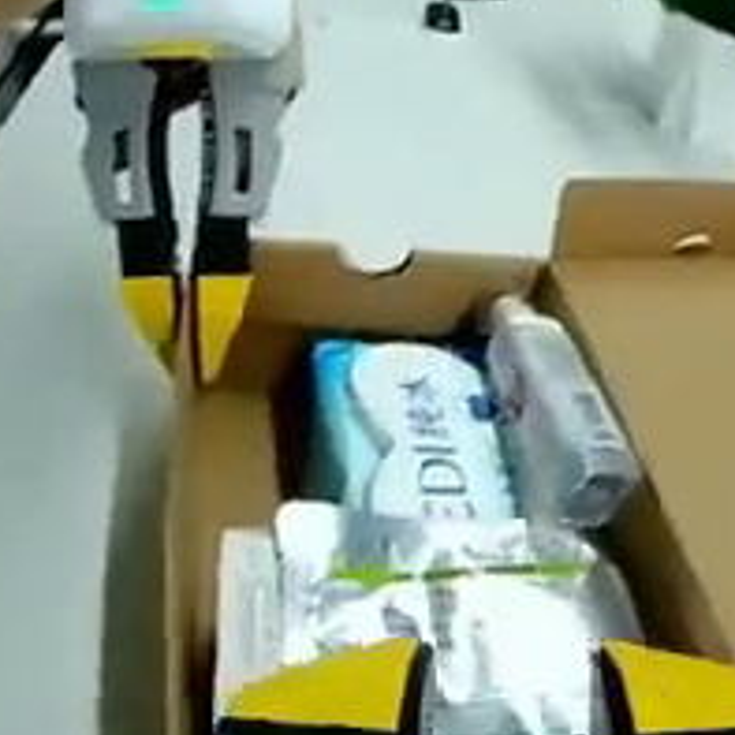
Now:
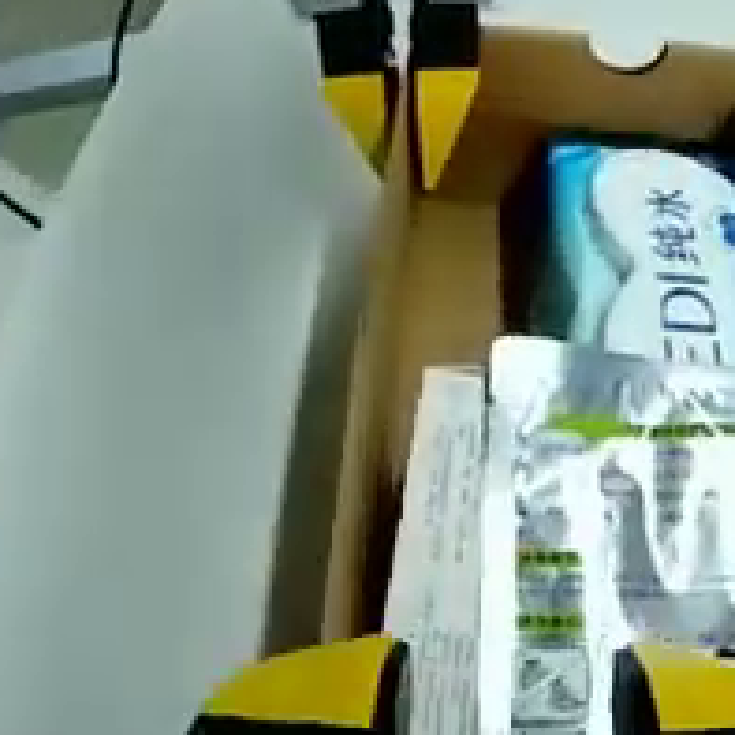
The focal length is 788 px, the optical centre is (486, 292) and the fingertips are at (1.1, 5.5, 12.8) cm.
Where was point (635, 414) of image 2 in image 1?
[404, 563]
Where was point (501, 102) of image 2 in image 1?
[267, 307]
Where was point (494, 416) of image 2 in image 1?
[285, 570]
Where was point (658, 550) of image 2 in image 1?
[439, 671]
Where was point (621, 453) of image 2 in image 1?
[397, 595]
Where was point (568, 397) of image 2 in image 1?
[346, 552]
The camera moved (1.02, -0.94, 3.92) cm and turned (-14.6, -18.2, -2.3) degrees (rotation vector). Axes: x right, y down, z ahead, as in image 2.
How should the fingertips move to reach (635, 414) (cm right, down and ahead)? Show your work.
Same point in image 1: (404, 563)
Lens distortion: too large to triangulate
Estimated depth ~ 20.6 cm
Right of the camera = (x - centre x) * depth / focal length = (635 - 486) * 20.6 / 788 = 3.9 cm
Down from the camera = (y - centre y) * depth / focal length = (414 - 292) * 20.6 / 788 = 3.2 cm
Offset = (right, down, depth) - fingertips = (3.9, 3.2, 20.6) - (1.1, 5.5, 12.8) = (2.8, -2.3, 7.8) cm
Would closing now pinch that exact spot? no
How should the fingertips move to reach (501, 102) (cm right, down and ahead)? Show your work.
Same point in image 1: (267, 307)
Lens distortion: too large to triangulate
Estimated depth ~ 28.9 cm
Right of the camera = (x - centre x) * depth / focal length = (501 - 486) * 28.9 / 788 = 0.6 cm
Down from the camera = (y - centre y) * depth / focal length = (102 - 292) * 28.9 / 788 = -7.0 cm
Offset = (right, down, depth) - fingertips = (0.6, -7.0, 28.9) - (1.1, 5.5, 12.8) = (-0.5, -12.5, 16.1) cm
Would closing now pinch that exact spot? no
